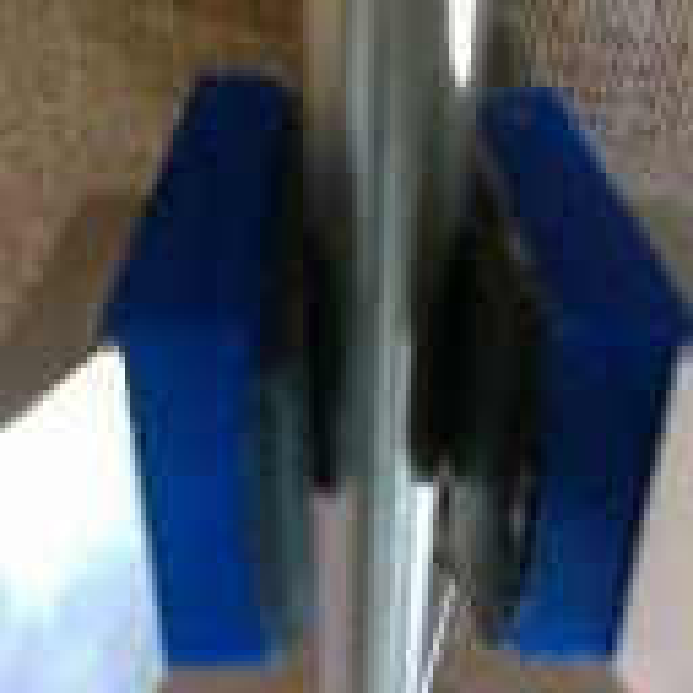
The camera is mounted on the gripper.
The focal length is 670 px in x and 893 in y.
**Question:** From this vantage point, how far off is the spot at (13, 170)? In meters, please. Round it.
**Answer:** Estimated at 0.37 m.

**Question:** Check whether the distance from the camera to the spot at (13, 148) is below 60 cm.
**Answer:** yep

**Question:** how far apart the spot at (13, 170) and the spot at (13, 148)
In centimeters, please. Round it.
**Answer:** 1 cm

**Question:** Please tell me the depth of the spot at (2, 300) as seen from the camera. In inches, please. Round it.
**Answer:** Somewhere near 16 in.

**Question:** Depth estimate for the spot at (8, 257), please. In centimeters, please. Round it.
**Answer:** About 39 cm from the camera.

